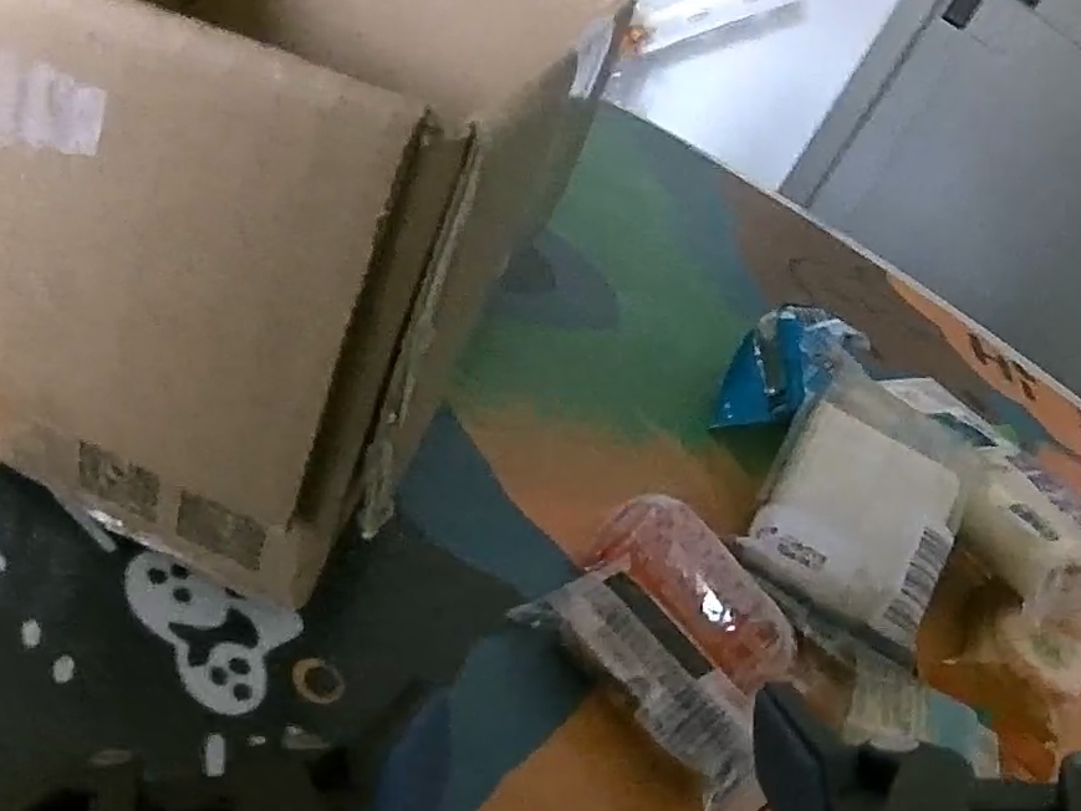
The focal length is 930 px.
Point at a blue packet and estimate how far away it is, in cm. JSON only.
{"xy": [770, 368], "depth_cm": 28.8}
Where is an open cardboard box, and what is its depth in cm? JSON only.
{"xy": [117, 200], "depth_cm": 11.2}
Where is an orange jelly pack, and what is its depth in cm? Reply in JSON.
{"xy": [695, 598], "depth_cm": 20.5}
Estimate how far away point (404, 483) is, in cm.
21.5
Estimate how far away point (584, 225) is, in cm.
37.3
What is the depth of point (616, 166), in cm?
44.7
